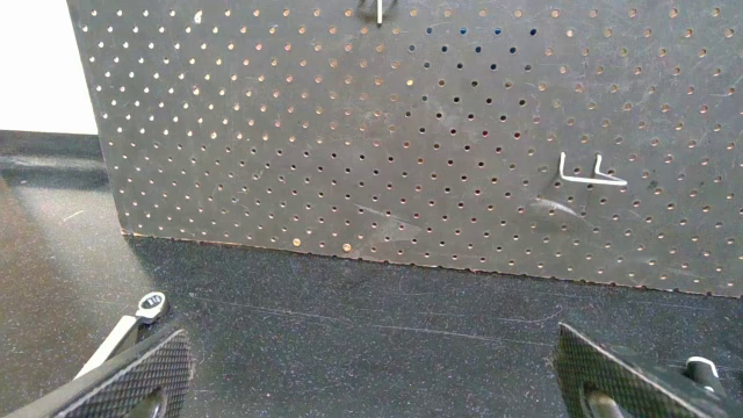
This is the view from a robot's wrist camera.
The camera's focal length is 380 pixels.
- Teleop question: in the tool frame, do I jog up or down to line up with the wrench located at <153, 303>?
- down
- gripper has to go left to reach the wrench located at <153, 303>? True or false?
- true
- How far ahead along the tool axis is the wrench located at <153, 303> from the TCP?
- 0.173 meters
